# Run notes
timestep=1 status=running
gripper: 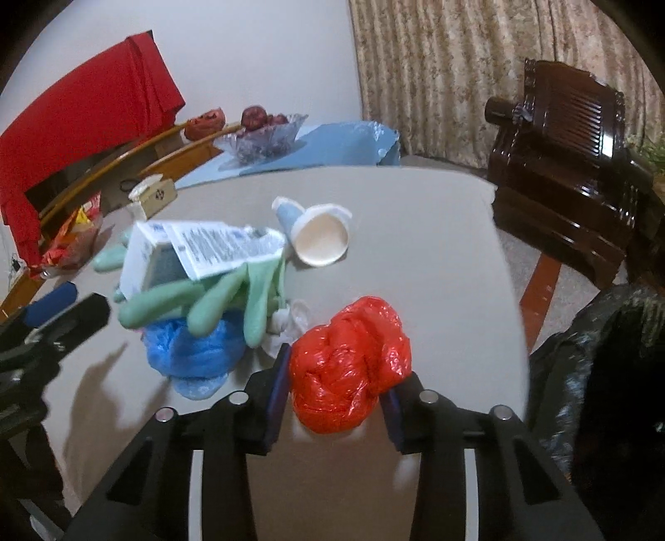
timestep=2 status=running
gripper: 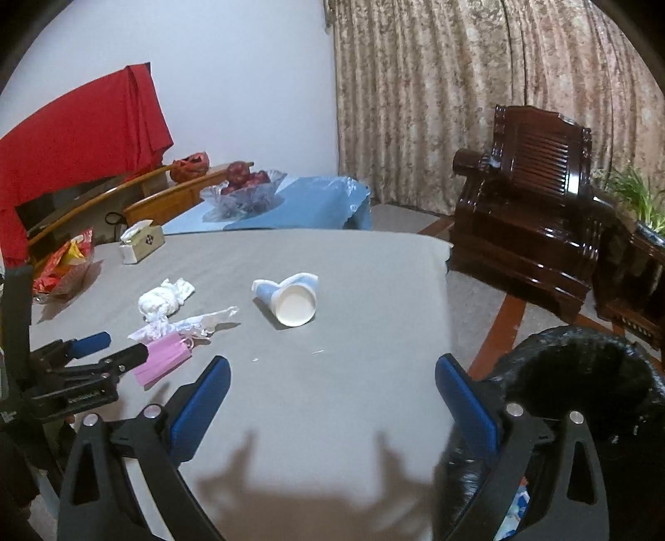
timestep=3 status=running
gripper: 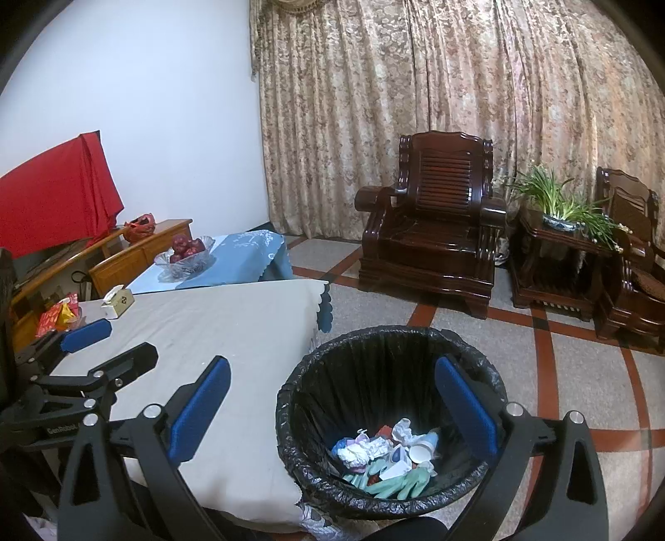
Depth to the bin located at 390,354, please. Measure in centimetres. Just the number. 45.9
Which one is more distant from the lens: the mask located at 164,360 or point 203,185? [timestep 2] point 203,185
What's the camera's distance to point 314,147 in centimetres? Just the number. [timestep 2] 215.9
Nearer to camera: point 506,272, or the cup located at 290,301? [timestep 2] cup located at 290,301
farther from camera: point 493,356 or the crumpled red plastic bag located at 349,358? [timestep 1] point 493,356
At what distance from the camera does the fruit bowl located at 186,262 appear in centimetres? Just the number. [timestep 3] 80.3
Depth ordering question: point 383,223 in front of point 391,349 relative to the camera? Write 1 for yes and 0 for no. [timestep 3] 0
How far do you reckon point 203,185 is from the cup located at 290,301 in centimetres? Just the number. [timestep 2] 129.9
